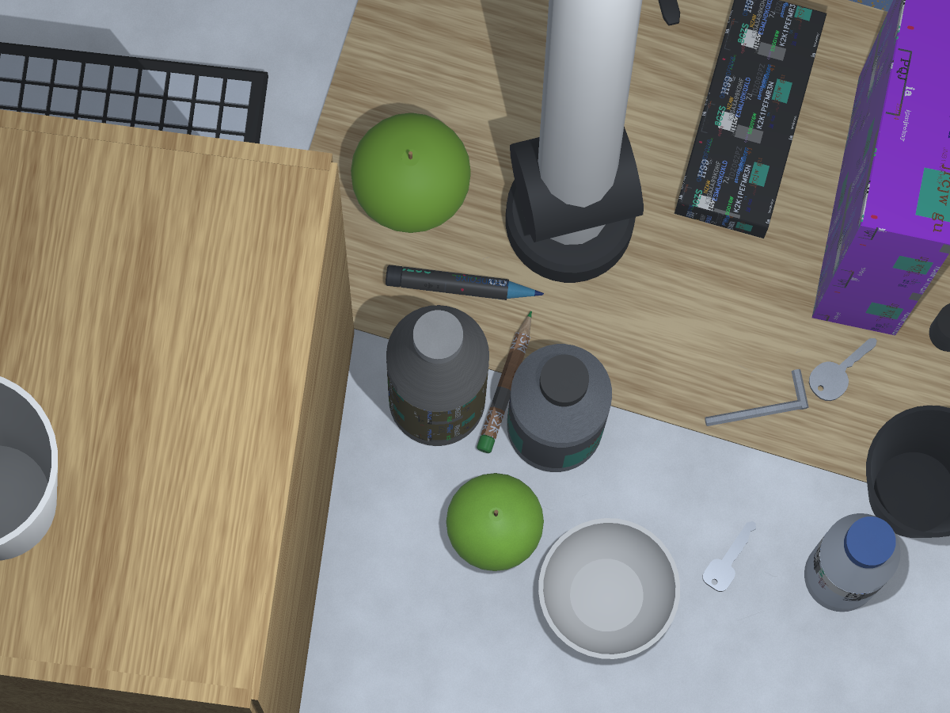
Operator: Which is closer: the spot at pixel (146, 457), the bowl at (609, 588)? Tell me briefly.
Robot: The spot at pixel (146, 457) is closest.
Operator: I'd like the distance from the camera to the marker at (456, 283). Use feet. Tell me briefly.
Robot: It's roughly 6.7 ft from the lens.
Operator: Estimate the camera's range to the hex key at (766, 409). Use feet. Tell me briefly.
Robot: The depth is 6.7 ft.
